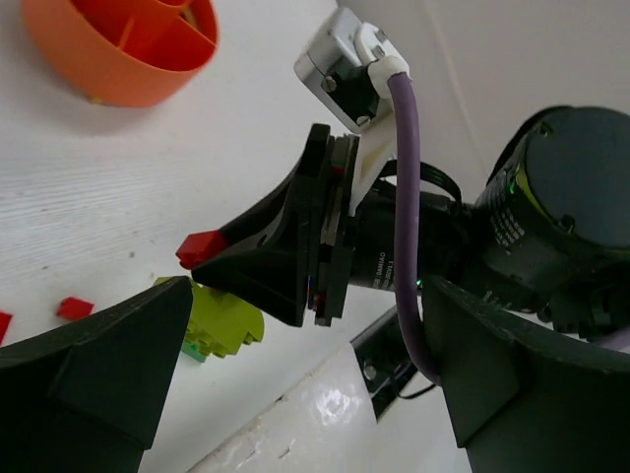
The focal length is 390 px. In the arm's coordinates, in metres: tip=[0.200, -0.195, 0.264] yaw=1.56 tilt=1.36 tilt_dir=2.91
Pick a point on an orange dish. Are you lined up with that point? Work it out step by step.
Orange dish: at (123, 43)
Going straight down, the gripper lands at: (89, 343)
Offset right in the picture ≈ -0.047 m (measured in the arm's xy plane; from this camera angle, the point appears right of the landing spot)
Offset up in the picture ≈ 0.219 m
Picture right, in the arm's axes = (cos(yaw), sin(yaw)) = (cos(1.56), sin(1.56)) = (0.011, 1.000)
Picture up, in the arm's axes = (-sin(yaw), cos(yaw)) = (-1.000, 0.011)
Move = offset right × picture right + offset up × picture up = -0.047 × (0.011, 1.000) + 0.219 × (-1.000, 0.011) = (-0.220, -0.045) m
Target = tip + move = (0.200, -0.195) + (-0.220, -0.045) = (-0.020, -0.240) m
Length of the move = √((-0.220)² + (-0.045)²) = 0.225 m
Lined up (within 0.02 m)? 0.225 ≥ 0.02, so no
